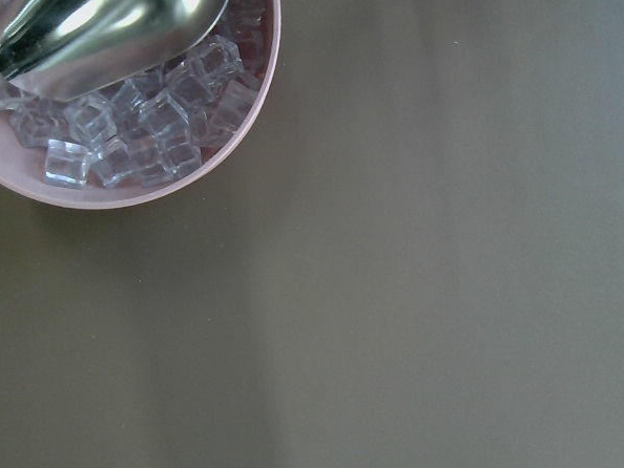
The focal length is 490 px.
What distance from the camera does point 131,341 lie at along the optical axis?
1.186 feet

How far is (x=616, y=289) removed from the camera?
1.156 ft

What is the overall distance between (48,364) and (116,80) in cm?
21.8

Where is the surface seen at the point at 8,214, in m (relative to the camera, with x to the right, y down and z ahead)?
(-0.224, -0.014, 0.362)

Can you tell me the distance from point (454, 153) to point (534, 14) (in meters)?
0.12

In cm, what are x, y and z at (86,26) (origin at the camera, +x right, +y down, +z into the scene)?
(-12.5, -11.5, 27.0)

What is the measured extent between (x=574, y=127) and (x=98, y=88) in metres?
0.32

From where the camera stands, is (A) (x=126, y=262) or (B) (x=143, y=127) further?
(A) (x=126, y=262)

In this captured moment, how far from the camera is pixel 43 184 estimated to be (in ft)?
0.95

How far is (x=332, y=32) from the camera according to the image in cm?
35.4

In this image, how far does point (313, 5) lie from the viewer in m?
0.35

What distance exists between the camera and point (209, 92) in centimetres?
29.4

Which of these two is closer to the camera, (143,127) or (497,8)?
(143,127)

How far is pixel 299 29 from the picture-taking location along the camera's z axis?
35.4cm

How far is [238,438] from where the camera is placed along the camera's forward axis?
0.36 metres

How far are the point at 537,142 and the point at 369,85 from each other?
129 mm

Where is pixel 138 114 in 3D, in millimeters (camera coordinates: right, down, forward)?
(-107, -74, 301)

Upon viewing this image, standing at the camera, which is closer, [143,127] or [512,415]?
[143,127]

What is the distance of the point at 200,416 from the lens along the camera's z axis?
36.1cm

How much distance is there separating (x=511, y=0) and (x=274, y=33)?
0.20 meters

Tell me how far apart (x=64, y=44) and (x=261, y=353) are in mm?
236
